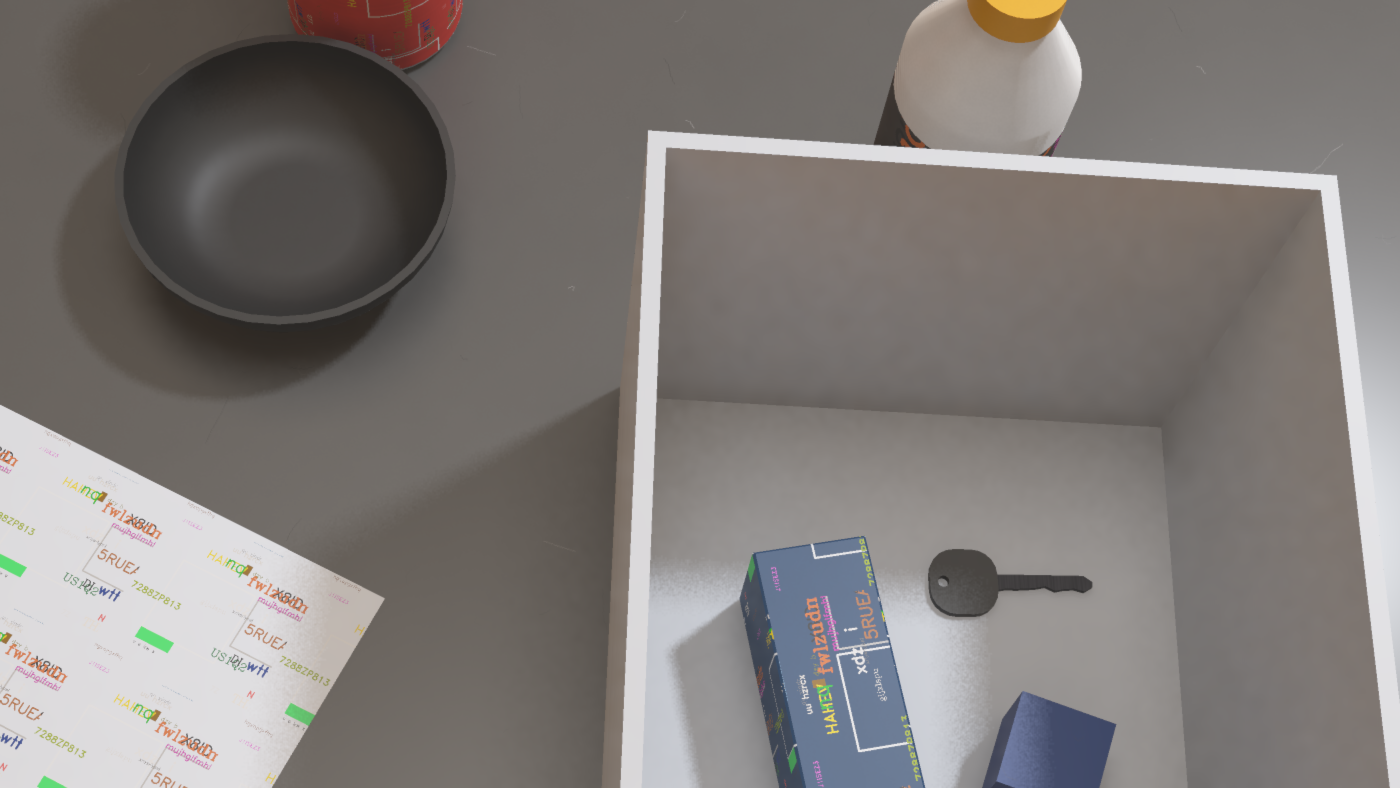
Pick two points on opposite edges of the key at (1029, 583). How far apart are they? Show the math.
True span: about 5.7 cm
Endpoints: (928, 583), (1091, 583)
Span in pixels = 1091 - 928 = 163 px
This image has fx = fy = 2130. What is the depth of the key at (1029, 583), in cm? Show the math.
Depth = focal length * true span / span in pixels = 2130 * 5.7 / 163 = 74.5 cm
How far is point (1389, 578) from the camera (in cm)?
74.9
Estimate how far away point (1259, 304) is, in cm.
66.3
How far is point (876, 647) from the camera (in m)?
0.672
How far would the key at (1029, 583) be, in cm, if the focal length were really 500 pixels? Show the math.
Depth = focal length * true span / span in pixels = 500 * 5.7 / 163 = 17.5 cm
